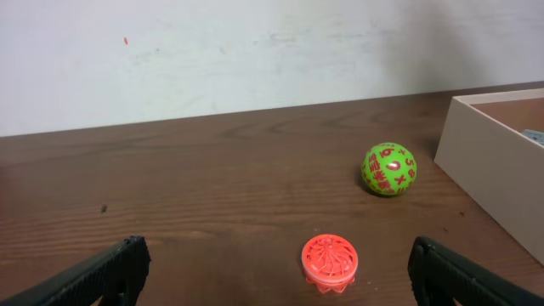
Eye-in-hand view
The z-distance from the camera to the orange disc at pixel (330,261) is 25.4 cm.
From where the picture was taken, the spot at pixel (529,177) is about 26.0 cm away.
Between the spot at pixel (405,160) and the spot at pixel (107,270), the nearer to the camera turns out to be the spot at pixel (107,270).
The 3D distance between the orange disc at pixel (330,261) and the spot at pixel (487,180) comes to 21.2 cm.
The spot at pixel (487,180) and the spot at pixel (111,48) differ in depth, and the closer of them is the spot at pixel (487,180).
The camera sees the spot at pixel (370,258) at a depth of 28.1 cm.
